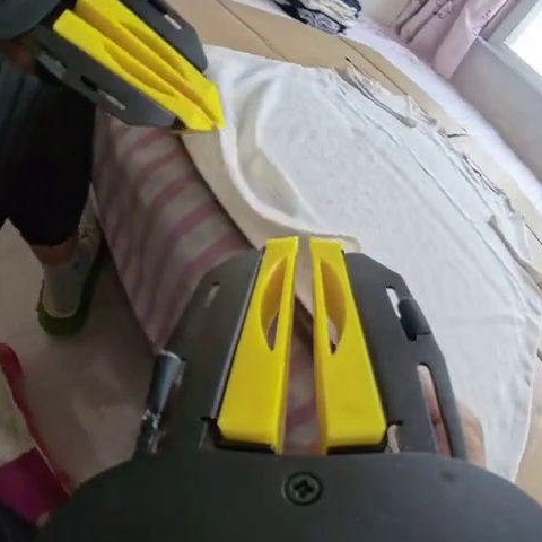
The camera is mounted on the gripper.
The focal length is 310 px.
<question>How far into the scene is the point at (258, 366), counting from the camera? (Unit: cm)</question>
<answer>7.6</answer>
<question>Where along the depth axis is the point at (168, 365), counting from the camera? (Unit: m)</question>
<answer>0.076</answer>
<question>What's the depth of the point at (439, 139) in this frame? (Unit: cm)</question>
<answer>79.7</answer>
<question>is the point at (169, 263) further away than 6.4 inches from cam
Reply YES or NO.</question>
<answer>YES</answer>
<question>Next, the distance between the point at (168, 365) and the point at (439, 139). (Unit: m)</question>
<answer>0.981</answer>
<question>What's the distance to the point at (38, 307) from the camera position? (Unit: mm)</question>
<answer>810</answer>
